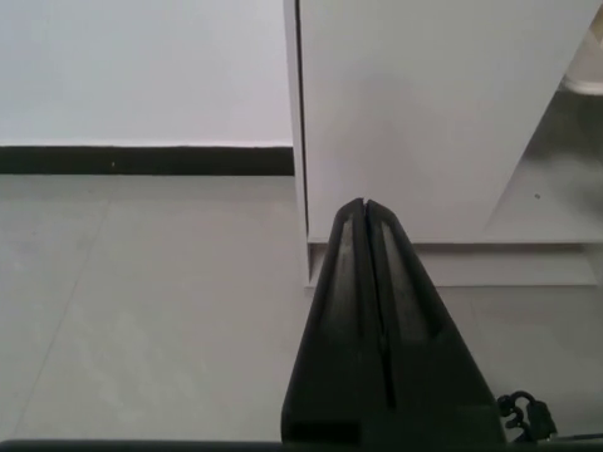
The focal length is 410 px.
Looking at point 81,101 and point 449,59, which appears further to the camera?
point 81,101

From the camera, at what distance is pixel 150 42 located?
1.926ft

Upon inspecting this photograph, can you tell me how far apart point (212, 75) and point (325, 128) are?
31.2 cm

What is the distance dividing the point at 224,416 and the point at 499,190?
0.433 metres

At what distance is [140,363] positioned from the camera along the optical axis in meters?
0.565

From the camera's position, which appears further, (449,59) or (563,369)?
(563,369)

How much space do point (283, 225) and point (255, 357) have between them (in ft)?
0.723

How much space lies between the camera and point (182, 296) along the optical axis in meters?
0.621

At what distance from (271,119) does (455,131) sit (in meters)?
0.359

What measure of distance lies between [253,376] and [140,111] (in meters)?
0.446

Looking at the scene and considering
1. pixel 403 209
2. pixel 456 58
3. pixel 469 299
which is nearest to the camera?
pixel 456 58

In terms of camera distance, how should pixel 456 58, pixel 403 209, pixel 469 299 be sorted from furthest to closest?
1. pixel 469 299
2. pixel 403 209
3. pixel 456 58

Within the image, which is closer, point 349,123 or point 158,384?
point 349,123

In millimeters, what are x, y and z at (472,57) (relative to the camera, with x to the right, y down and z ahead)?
(141, -139, 326)

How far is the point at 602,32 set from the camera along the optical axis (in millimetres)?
424

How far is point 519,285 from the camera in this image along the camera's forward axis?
618mm

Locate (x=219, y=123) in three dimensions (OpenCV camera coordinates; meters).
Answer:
(-0.133, -0.167, 0.681)

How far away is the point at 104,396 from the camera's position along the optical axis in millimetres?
542

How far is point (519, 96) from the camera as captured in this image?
0.351 metres

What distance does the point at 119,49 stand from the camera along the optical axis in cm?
59.7

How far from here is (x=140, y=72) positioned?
62.1 centimetres

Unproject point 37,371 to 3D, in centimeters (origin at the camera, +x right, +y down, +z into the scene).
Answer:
(-35.3, 19.5, 56.6)

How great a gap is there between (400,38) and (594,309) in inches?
21.42
